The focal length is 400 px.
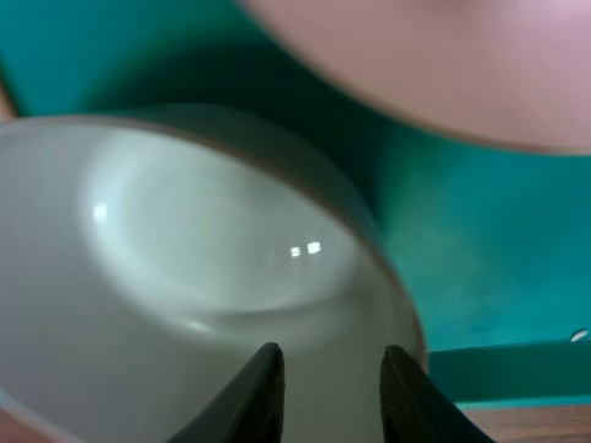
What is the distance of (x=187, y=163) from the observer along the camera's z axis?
120 millimetres

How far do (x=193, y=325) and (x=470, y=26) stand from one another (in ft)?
0.425

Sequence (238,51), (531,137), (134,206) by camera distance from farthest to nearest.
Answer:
(134,206)
(238,51)
(531,137)

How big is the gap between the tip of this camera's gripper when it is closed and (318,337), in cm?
4.4

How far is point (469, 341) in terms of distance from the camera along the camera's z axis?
143 mm

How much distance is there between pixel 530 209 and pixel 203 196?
9.7 centimetres

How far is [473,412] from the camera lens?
0.557 feet

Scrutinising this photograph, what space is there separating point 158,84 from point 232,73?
0.021m

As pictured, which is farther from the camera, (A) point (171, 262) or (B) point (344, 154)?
(A) point (171, 262)

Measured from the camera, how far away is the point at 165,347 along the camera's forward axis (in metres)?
0.148

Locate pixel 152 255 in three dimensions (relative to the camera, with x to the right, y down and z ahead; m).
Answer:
(-0.048, 0.011, 0.140)

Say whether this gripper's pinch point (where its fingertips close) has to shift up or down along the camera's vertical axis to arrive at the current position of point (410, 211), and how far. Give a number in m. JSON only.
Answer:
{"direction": "up", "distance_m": 0.038}

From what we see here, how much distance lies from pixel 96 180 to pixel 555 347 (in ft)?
0.539

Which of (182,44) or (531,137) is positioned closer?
(531,137)

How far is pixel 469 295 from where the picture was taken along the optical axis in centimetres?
13.1

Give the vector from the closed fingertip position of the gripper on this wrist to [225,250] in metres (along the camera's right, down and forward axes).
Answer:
(-0.031, -0.025, 0.039)

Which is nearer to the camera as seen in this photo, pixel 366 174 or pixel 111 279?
pixel 366 174

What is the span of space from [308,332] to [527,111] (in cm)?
10.2

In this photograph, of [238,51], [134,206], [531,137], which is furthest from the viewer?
[134,206]

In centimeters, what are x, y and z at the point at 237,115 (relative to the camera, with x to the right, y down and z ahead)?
(-1.6, -2.9, 11.1)

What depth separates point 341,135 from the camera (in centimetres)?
11.0

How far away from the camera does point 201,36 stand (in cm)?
10.3

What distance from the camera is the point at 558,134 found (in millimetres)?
58

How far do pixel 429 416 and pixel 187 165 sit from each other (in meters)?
0.092

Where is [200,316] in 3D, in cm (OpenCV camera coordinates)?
(-3.5, 3.5, 15.0)

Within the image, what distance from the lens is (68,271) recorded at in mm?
136

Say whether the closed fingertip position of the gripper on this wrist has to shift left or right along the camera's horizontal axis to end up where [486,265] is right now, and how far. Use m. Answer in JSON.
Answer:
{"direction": "right", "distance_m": 0.053}
